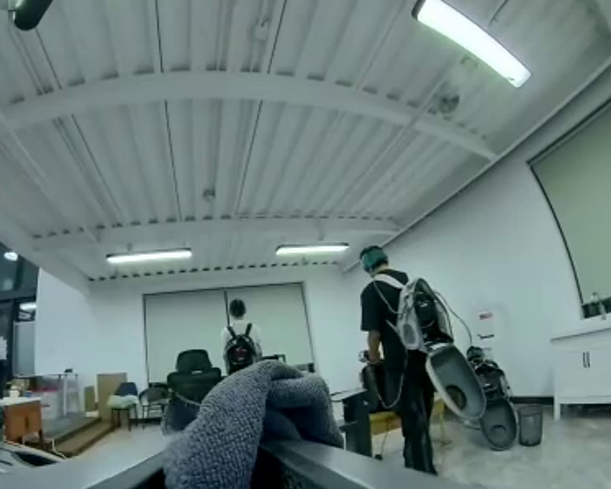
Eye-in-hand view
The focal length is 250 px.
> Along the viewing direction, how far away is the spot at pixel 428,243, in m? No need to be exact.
4.02
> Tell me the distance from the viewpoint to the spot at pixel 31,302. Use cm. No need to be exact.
296
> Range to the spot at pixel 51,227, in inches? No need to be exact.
83
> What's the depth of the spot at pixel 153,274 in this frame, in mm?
4110
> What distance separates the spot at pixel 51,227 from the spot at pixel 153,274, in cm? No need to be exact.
221
